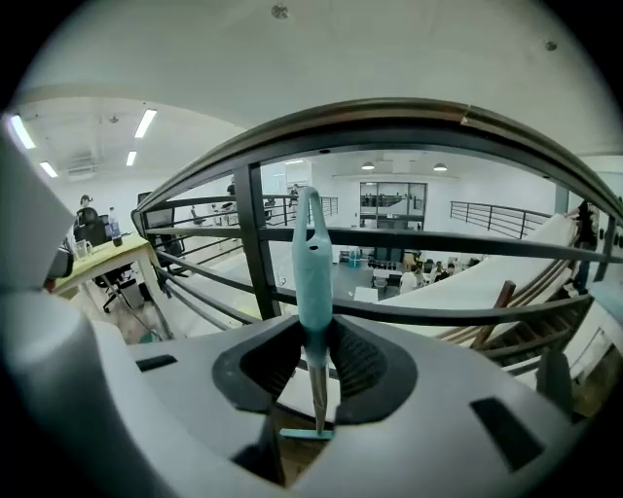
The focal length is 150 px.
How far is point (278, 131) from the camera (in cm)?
23.2
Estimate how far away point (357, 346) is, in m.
0.072
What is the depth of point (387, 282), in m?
5.003
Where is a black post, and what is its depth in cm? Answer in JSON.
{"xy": [247, 179], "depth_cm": 30.2}
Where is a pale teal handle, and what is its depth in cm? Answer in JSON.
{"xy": [312, 258], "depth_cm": 8.4}
